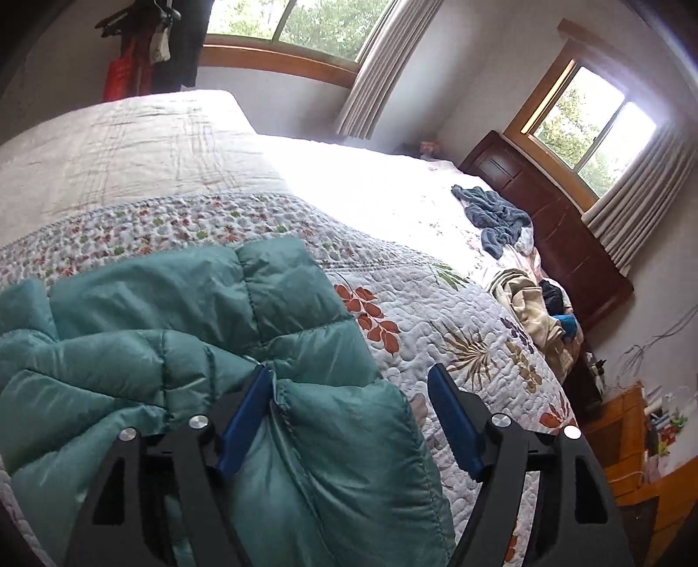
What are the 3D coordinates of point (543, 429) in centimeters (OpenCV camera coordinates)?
(27.0, 18.3, 26.3)

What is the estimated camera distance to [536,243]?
5.505 feet

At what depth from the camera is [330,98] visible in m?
1.551

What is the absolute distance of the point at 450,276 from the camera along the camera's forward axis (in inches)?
16.64

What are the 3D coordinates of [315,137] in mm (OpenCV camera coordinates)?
(-248, -1217, 1776)

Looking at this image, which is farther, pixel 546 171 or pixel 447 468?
pixel 546 171

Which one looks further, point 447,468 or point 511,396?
point 511,396

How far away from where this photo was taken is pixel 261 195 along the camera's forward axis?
1.105ft

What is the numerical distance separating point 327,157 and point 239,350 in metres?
1.242

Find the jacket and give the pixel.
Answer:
(183, 332)

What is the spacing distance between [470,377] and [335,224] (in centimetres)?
26.8

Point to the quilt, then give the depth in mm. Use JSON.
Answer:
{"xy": [458, 314], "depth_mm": 338}

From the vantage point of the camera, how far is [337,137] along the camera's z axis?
184.6 cm

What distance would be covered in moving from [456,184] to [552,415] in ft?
5.787

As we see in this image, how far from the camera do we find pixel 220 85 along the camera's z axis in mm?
1082

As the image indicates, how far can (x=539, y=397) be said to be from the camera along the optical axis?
29.5 centimetres

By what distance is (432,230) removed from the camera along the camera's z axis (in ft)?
3.846

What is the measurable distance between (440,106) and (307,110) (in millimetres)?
1298

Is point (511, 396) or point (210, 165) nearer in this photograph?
point (511, 396)
